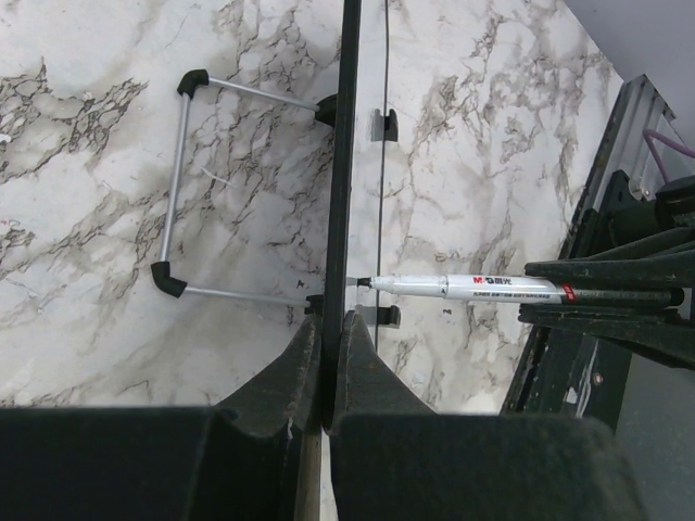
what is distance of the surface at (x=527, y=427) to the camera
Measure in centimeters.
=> 3.3
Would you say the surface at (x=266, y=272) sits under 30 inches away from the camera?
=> yes
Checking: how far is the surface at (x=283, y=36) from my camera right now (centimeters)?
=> 38.1
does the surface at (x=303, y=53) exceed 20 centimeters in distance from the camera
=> yes
